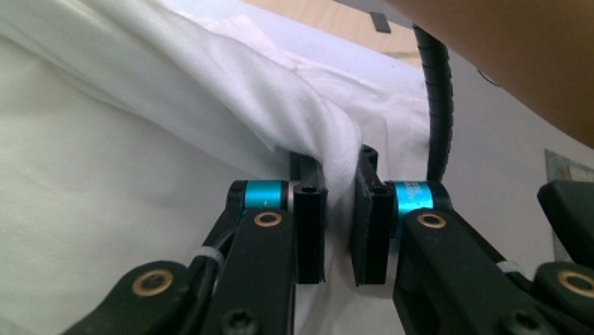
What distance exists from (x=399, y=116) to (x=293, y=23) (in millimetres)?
168

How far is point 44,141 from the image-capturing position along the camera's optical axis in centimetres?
21.7

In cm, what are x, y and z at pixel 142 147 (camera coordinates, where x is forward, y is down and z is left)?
(22.9, -1.4, 10.8)

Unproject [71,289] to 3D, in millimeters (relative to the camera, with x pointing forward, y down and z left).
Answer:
(174, 65, 120)

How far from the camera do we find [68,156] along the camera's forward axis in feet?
0.70

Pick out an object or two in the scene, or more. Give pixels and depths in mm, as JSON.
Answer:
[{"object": "white garment", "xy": [134, 144], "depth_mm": 230}]

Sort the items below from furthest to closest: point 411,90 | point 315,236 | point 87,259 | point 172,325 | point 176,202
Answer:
point 411,90, point 176,202, point 87,259, point 315,236, point 172,325

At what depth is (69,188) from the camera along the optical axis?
0.20 metres

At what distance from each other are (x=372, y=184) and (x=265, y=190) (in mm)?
29

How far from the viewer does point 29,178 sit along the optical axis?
20.1 centimetres

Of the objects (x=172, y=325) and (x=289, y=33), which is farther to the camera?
(x=289, y=33)

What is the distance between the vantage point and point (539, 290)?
0.193 ft

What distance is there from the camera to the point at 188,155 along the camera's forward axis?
23.2 cm

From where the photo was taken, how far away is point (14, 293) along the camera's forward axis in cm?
16.9

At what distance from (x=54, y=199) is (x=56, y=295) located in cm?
5.8

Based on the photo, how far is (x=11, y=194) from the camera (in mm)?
194

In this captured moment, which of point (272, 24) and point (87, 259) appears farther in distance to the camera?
point (272, 24)

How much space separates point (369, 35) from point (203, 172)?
0.951 ft
